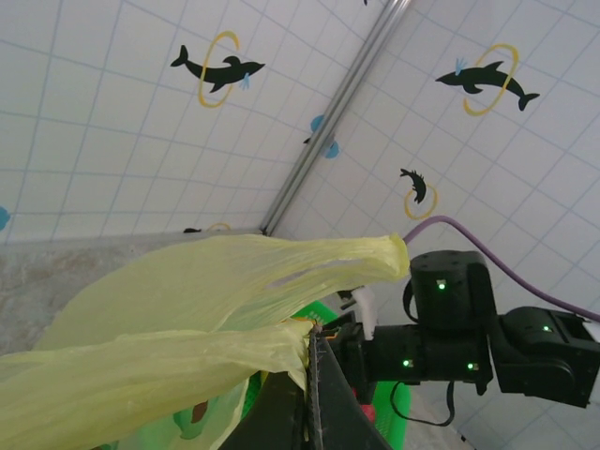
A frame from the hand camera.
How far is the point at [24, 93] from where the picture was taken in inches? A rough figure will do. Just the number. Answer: 17
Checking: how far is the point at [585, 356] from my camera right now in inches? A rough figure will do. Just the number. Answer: 11
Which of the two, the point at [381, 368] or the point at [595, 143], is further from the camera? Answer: point at [595, 143]
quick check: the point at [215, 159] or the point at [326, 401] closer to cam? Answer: point at [326, 401]
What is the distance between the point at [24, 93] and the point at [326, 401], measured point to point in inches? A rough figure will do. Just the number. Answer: 21
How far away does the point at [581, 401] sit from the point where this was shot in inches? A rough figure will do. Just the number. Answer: 12
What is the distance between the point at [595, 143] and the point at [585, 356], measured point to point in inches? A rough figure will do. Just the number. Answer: 20
